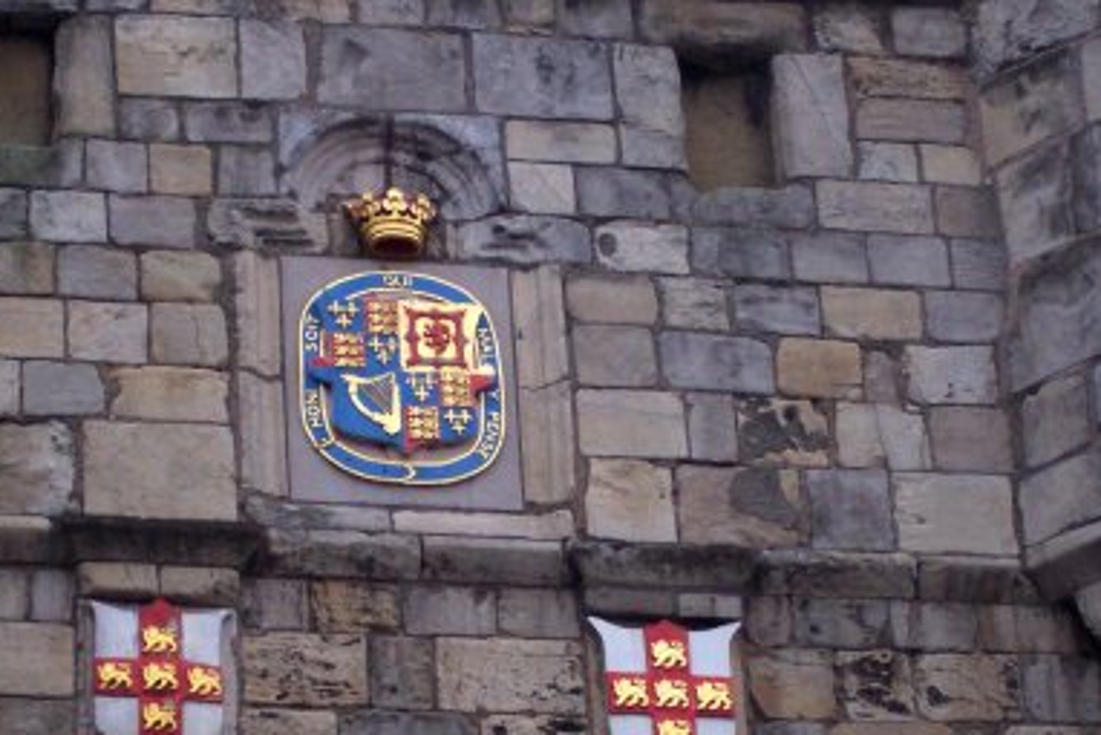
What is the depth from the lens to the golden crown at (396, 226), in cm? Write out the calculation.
Opposite edges: (344, 210), (438, 211)
Physical span across the line of sight: about 32.8 cm
Span in pixels = sqrt((438 - 344)^2 + (211 - 210)^2) = 94 px
Focal length: about 4830 px
Distance from the camera = focal length * physical span / span in pixels = 4830 * 32.8 / 94 = 1685.4 cm
